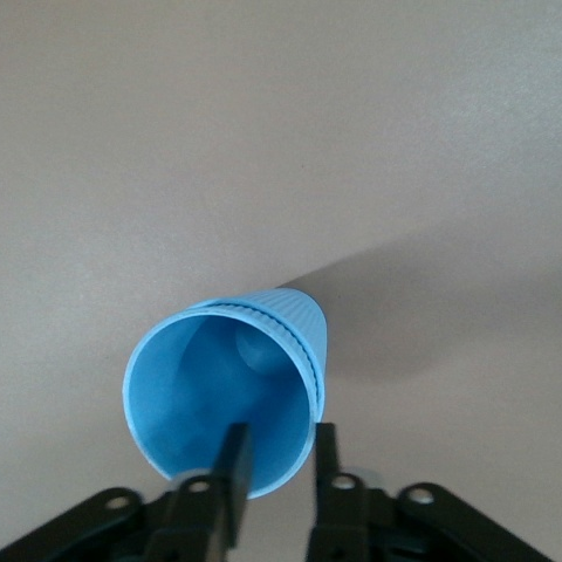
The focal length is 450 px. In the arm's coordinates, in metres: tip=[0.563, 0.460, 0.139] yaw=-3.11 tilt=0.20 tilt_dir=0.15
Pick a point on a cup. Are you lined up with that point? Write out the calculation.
Cup: pixel (231, 360)
Going straight down, the gripper lands at: (332, 346)
Error right in the picture ≈ -0.052 m
Error up in the picture ≈ 0.003 m
Picture right, in the arm's axes = (cos(yaw), sin(yaw)) = (cos(-3.11), sin(-3.11)) = (-1.000, -0.032)
Picture up, in the arm's axes = (-sin(yaw), cos(yaw)) = (0.032, -1.000)
Move = error right × picture right + error up × picture up = -0.052 × (-1.000, -0.032) + 0.003 × (0.032, -1.000) = (0.052, -0.001) m
New position = tip + move = (0.563, 0.460) + (0.052, -0.001) = (0.615, 0.459) m
Distance to move = √(0.052² + (-0.001)²) = 0.052 m
Lined up (within 0.02 m)? 0.052 ≥ 0.02, so no
